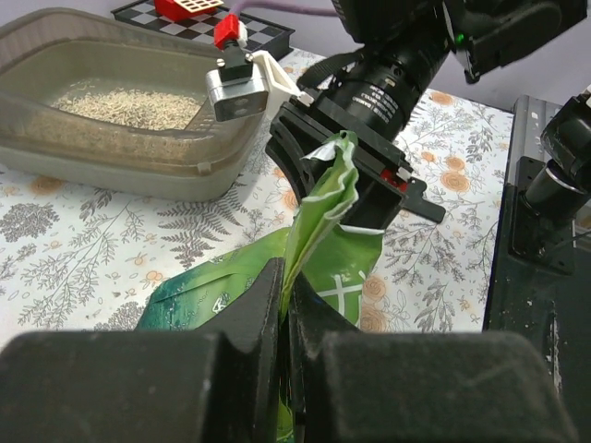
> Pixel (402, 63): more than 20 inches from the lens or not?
No.
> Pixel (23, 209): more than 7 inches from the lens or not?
Yes.
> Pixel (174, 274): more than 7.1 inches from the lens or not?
Yes.
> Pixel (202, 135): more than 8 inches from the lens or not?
Yes.
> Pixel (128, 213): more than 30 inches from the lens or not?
No.
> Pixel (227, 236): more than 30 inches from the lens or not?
No.
